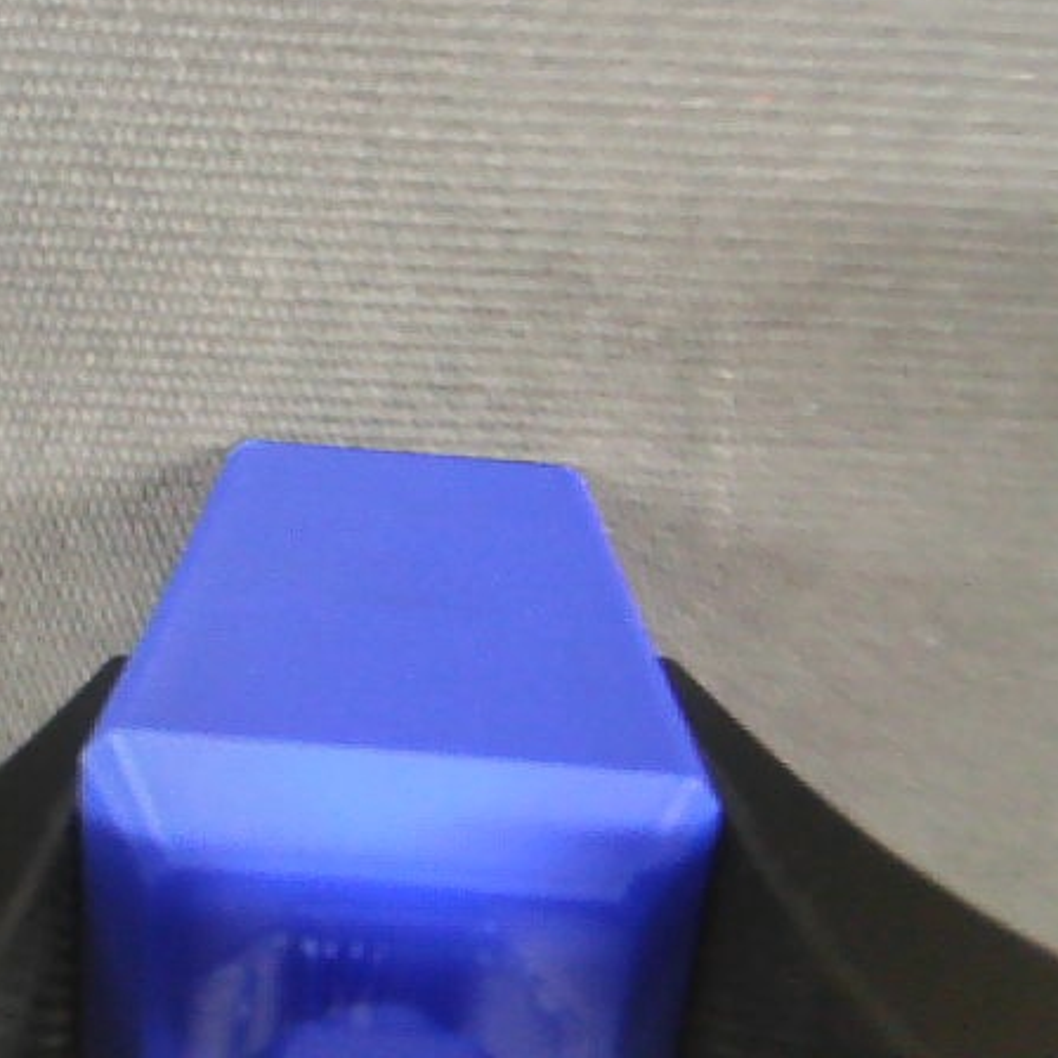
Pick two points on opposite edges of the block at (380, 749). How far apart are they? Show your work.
Physical span: about 4.4 cm
Edge pixels: (86, 749), (695, 749)
Span in pixels = 695 - 86 = 609 px
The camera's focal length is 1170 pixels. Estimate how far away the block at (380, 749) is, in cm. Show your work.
Distance from the camera = focal length * physical span / span in pixels = 1170 * 4.4 / 609 = 8.5 cm
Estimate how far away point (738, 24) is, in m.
0.15
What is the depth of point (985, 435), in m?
0.16
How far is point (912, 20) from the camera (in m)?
0.15
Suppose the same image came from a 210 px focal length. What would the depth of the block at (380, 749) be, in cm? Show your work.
Distance from the camera = focal length * physical span / span in pixels = 210 * 4.4 / 609 = 1.5 cm
